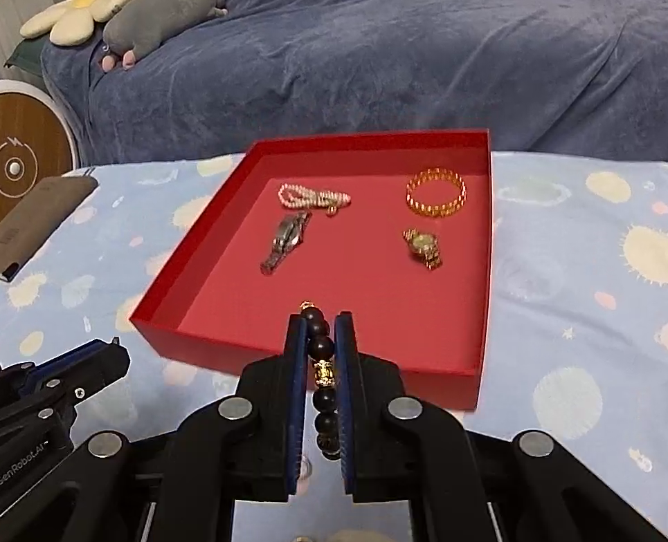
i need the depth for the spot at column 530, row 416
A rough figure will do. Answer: Somewhere near 23 cm.
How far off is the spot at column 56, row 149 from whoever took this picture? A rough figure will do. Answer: That's 106 cm.
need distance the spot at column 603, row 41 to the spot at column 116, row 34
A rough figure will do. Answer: Best guess: 126 cm.
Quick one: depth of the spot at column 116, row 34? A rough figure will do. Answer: That's 100 cm.
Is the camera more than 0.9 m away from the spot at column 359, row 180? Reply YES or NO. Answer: NO
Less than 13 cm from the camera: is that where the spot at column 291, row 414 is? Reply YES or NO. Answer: YES
